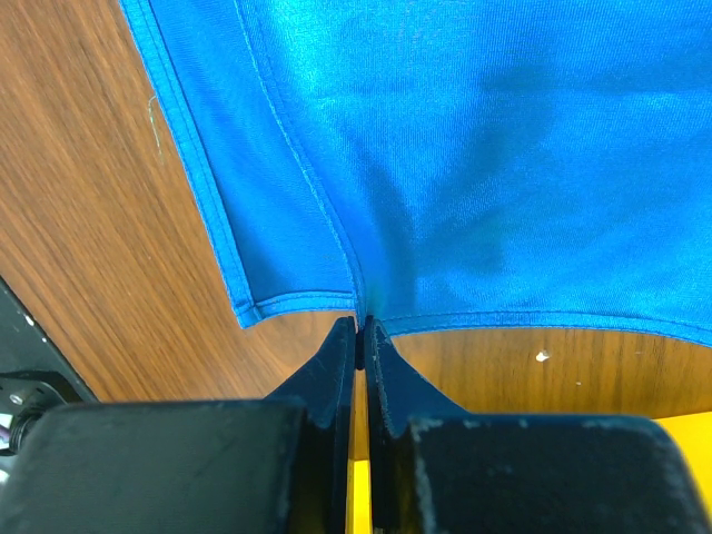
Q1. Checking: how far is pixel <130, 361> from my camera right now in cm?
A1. 26.6 cm.

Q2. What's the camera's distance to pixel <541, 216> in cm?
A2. 14.1 cm.

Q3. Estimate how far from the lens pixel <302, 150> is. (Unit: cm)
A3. 14.8 cm.

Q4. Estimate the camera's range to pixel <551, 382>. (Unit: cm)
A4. 18.6 cm.

